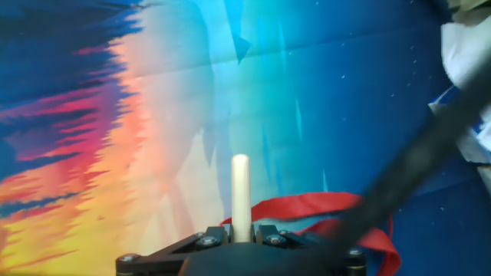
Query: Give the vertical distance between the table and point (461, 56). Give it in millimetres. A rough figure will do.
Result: Around 20 mm.
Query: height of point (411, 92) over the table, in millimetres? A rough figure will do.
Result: Around 0 mm.
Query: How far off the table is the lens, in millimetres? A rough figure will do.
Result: Around 401 mm.
